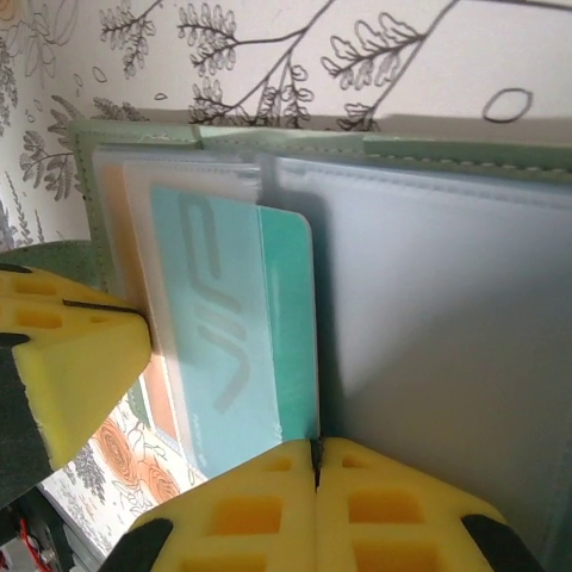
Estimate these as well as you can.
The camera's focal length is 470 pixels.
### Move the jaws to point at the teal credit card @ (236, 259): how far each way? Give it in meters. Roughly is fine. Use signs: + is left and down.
+0.02, -0.04

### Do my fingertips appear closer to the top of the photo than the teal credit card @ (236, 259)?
no

